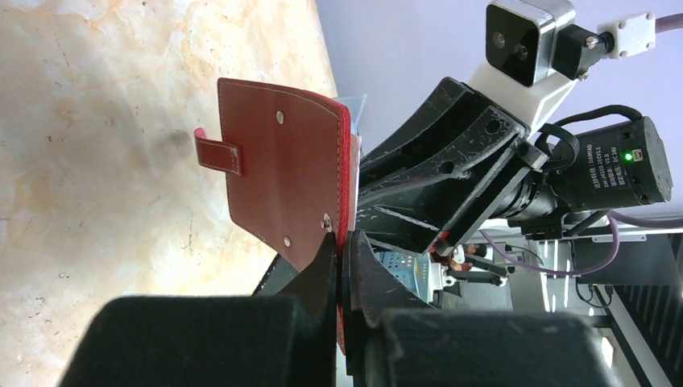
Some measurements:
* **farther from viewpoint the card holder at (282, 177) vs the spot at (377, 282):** the card holder at (282, 177)
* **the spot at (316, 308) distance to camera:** 7.6 cm
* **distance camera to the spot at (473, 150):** 19.3 cm
